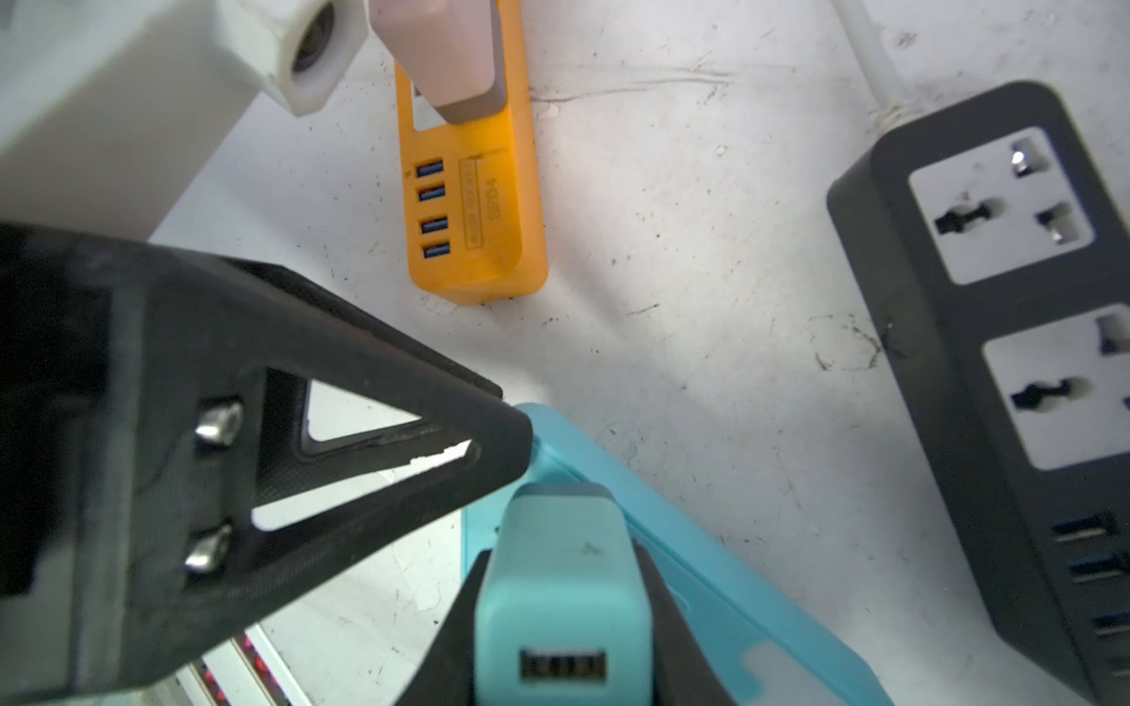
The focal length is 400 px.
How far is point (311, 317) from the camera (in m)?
0.07
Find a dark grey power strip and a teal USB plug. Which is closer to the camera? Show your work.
Dark grey power strip: pixel (986, 243), depth ≈ 11.2 cm
Teal USB plug: pixel (562, 609), depth ≈ 5.6 cm
Depths: 5.6 < 11.2
Closer: teal USB plug
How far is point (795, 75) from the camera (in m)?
0.16
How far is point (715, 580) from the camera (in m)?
0.10
